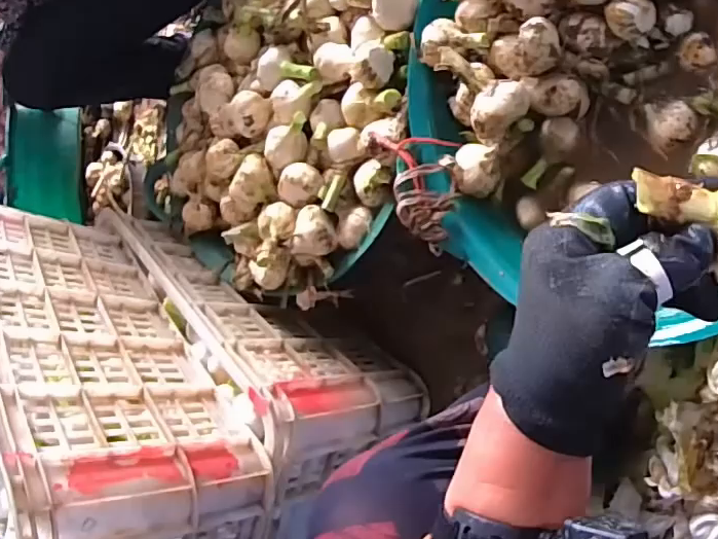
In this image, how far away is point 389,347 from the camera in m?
0.999

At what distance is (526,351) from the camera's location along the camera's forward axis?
10.50 inches

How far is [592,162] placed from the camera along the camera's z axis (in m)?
0.612

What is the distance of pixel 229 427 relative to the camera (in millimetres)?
667

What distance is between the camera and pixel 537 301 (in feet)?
0.866

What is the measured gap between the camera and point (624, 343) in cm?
23.8

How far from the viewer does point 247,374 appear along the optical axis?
0.704 metres

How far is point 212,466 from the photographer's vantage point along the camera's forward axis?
0.600 meters

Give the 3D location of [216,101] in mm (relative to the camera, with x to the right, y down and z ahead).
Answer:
(-212, -219, 850)

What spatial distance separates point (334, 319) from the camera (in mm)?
942
